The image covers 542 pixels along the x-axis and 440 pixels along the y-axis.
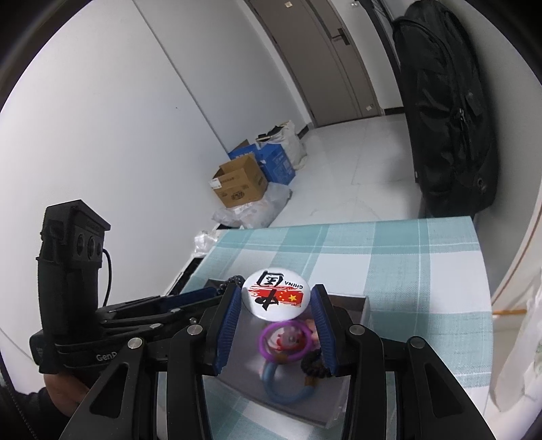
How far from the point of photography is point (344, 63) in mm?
1551

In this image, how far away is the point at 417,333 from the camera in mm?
142

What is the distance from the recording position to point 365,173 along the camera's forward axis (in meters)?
1.15

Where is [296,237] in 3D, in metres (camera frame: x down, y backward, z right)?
(0.005, -0.324, 0.030)

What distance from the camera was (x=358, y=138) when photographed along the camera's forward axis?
1582 mm

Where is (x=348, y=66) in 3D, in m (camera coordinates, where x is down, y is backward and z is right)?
(-1.766, -1.566, 0.745)

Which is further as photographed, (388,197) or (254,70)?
(254,70)

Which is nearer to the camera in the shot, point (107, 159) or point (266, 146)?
point (107, 159)

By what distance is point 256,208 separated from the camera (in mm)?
1125

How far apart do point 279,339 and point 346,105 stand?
97.37 inches

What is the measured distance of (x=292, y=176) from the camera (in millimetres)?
1472

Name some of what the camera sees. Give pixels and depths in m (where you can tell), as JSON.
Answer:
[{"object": "tray", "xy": [363, 310], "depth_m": 0.129}, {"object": "purple ring", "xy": [286, 342]}, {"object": "blue ring", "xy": [284, 392]}, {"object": "round white badge", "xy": [275, 295], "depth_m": 0.120}]

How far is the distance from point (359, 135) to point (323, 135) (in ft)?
1.50

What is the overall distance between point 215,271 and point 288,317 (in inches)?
10.21

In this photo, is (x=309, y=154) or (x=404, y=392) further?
(x=309, y=154)

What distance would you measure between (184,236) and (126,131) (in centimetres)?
67.5

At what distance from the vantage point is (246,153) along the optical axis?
126.7 cm

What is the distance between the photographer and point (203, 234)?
112.1 centimetres
